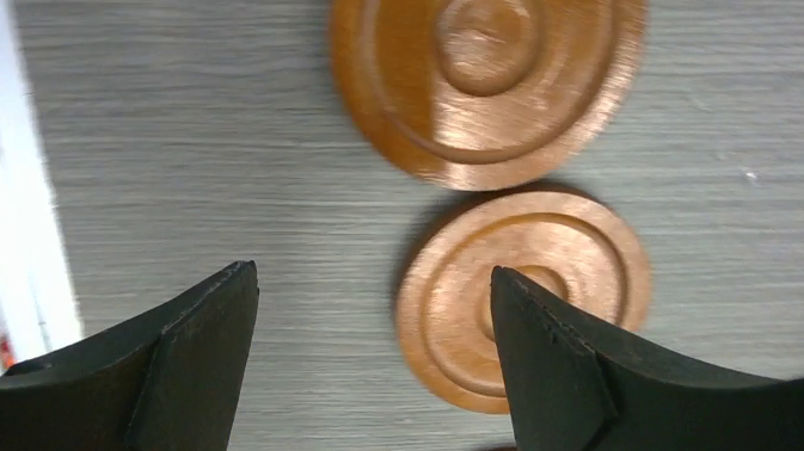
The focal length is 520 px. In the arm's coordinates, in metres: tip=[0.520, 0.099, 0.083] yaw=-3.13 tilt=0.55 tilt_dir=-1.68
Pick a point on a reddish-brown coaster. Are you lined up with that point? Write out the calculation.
Reddish-brown coaster: at (488, 10)
Going straight down, the gripper lands at: (363, 206)
Gap right in the image ≈ 0.043 m
Gap up in the image ≈ 0.074 m
Image right, in the arm's axes = (cos(yaw), sin(yaw)) = (cos(-3.13), sin(-3.13)) = (-1.000, -0.012)
Image up, in the arm's axes = (-sin(yaw), cos(yaw)) = (0.012, -1.000)
Move = gap right × image right + gap up × image up = 0.043 × (-1.000, -0.012) + 0.074 × (0.012, -1.000) = (-0.042, -0.075) m
Target = tip + move = (0.520, 0.099) + (-0.042, -0.075) = (0.478, 0.024) m
Length of the move = √((-0.042)² + (-0.075)²) = 0.086 m
Lined up (within 0.02 m)? 0.086 ≥ 0.02, so no
